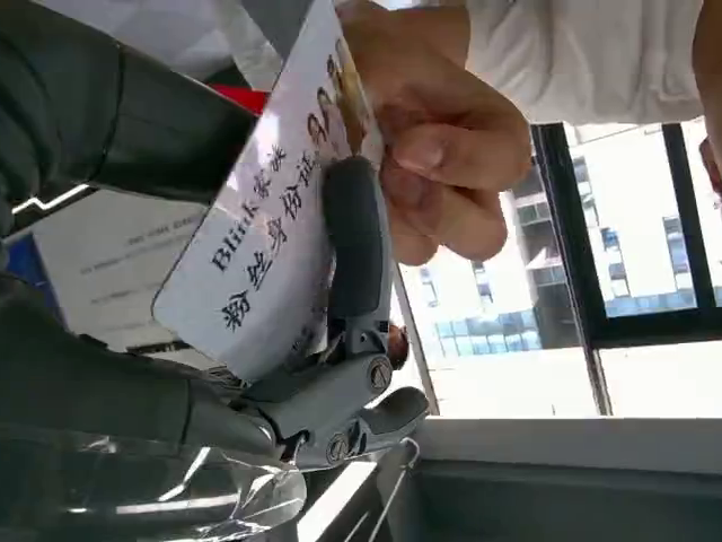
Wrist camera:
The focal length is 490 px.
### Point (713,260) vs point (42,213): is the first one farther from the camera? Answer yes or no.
No.

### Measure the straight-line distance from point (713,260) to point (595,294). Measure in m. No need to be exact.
0.7 meters.

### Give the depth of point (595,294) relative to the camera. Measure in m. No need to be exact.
3.5 meters.

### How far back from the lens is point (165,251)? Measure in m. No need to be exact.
3.7 meters.

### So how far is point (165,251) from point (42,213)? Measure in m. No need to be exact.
1.7 meters.

